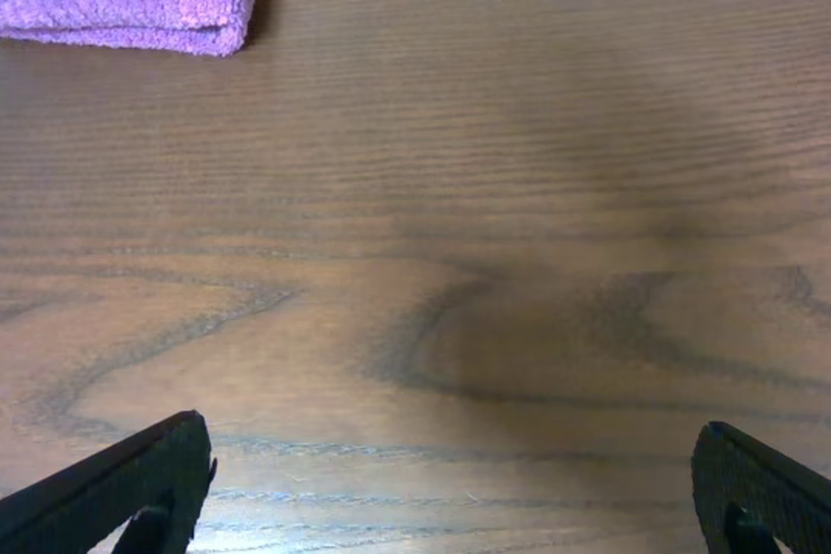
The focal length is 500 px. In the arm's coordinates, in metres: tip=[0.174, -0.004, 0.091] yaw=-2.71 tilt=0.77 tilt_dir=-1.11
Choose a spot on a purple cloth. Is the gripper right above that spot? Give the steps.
Purple cloth: at (186, 25)
Where the gripper would land: (457, 456)
Offset right in the picture ≈ -0.125 m
Offset up in the picture ≈ 0.186 m
Picture right, in the arm's axes = (cos(yaw), sin(yaw)) = (cos(-2.71), sin(-2.71)) = (-0.908, -0.418)
Picture up, in the arm's axes = (-sin(yaw), cos(yaw)) = (0.418, -0.908)
Move = offset right · picture right + offset up · picture up = -0.125 · (-0.908, -0.418) + 0.186 · (0.418, -0.908) = (0.191, -0.117) m
Goal = tip + move = (0.174, -0.004) + (0.191, -0.117) = (0.365, -0.121) m
Distance to move = √(0.191² + (-0.117)²) = 0.224 m
Lined up (within 0.02 m)? 0.224 ≥ 0.02, so no
